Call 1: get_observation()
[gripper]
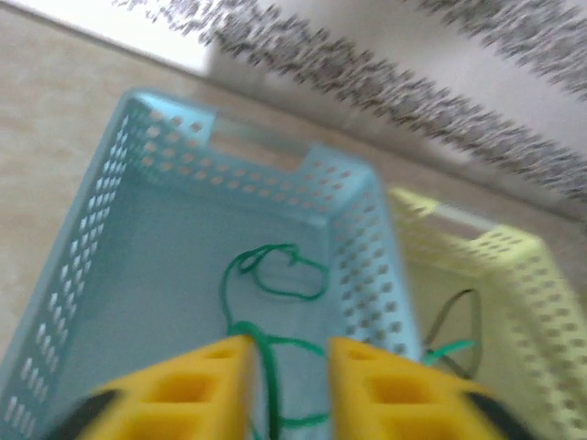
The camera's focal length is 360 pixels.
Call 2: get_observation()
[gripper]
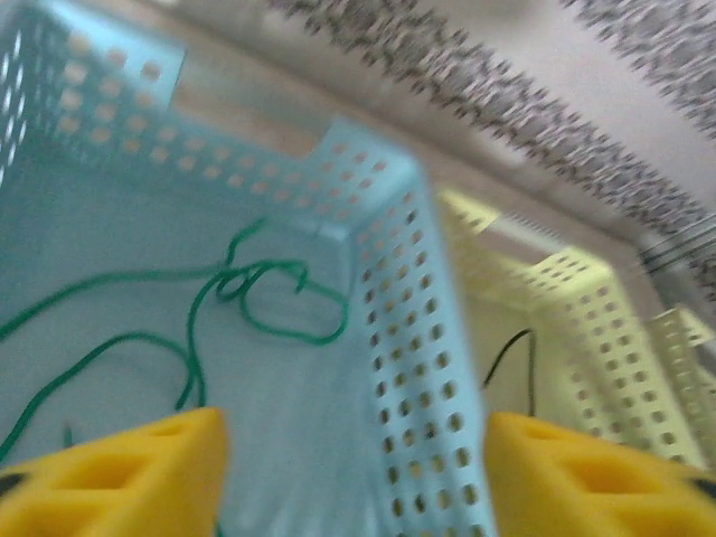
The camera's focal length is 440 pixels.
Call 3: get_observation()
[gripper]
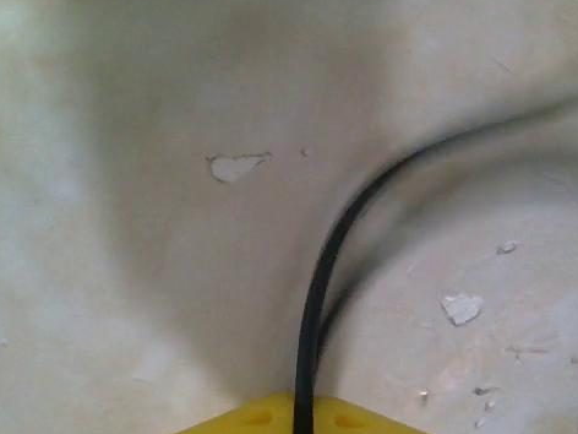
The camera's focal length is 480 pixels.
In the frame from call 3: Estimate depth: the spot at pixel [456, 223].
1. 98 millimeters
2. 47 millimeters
1
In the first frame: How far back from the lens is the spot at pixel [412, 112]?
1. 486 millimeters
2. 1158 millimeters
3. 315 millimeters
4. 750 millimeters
1
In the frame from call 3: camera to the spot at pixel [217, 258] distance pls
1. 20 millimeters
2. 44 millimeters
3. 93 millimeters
3
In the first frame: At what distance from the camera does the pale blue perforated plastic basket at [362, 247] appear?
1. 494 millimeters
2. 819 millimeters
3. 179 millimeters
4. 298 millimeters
4
